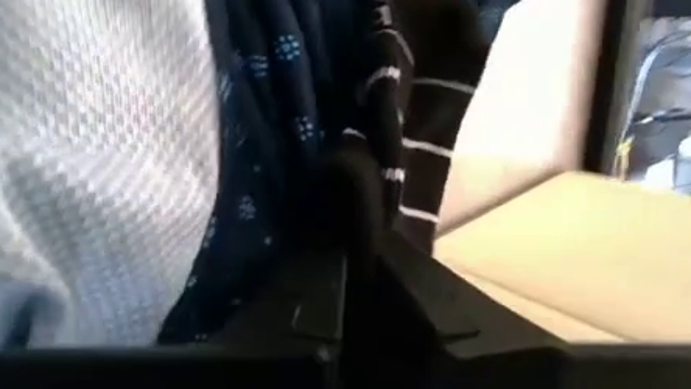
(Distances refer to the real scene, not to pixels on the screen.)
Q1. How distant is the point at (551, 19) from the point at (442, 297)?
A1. Approximately 23.5 centimeters.

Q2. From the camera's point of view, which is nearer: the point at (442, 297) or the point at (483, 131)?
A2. That would be the point at (442, 297).

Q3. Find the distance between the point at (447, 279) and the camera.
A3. 7.9 centimeters or so.

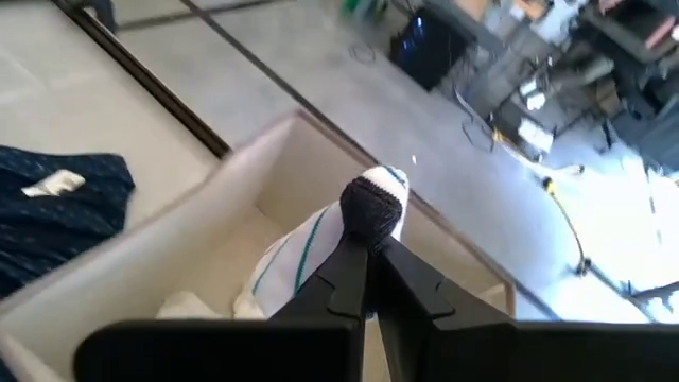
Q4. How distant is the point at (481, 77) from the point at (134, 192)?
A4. Approximately 303.5 centimeters.

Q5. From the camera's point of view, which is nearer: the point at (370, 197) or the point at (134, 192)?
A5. That would be the point at (370, 197).

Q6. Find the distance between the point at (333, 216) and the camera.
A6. 12.0 centimeters or so.

